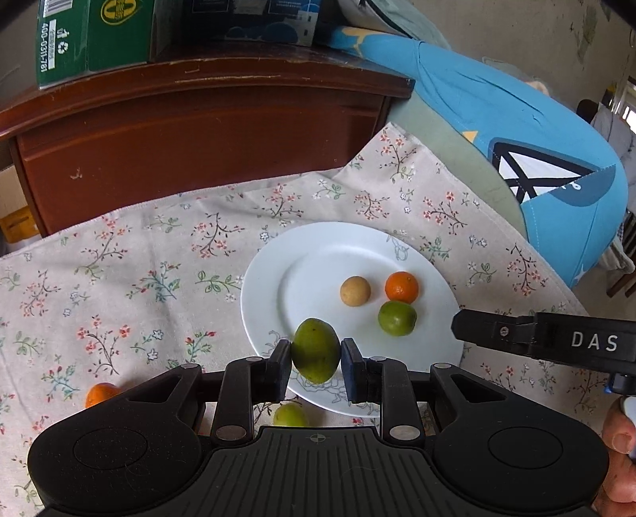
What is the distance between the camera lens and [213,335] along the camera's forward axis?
0.737 ft

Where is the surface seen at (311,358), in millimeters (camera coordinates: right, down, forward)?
(-4, 42, 143)

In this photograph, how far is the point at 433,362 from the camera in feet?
0.77

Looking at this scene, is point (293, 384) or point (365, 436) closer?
point (365, 436)

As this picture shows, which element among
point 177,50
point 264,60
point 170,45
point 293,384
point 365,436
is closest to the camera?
point 365,436

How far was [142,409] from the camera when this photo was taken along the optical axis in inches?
2.47

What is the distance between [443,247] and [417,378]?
11.11 inches

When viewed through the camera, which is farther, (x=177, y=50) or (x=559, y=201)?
(x=177, y=50)

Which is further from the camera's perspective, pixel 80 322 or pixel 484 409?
pixel 80 322

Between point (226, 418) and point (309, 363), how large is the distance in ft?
0.26

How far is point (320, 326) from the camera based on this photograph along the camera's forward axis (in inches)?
5.97

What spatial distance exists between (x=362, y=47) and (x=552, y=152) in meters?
0.33

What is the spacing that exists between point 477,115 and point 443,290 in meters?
0.20

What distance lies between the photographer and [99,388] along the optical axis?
0.485ft

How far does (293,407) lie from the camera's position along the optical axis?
0.604 feet

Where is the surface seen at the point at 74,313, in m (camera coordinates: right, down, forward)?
(-0.221, 0.035, 0.200)

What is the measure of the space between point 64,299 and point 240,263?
18.4cm

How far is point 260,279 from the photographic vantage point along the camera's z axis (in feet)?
0.84

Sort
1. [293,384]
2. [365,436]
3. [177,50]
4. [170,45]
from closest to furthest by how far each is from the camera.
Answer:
[365,436]
[293,384]
[177,50]
[170,45]

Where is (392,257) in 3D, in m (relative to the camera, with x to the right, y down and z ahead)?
(0.079, -0.019, 0.314)

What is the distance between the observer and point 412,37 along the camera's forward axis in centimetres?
33.1

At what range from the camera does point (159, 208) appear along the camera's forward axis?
0.29 metres

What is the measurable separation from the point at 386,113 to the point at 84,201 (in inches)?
15.80
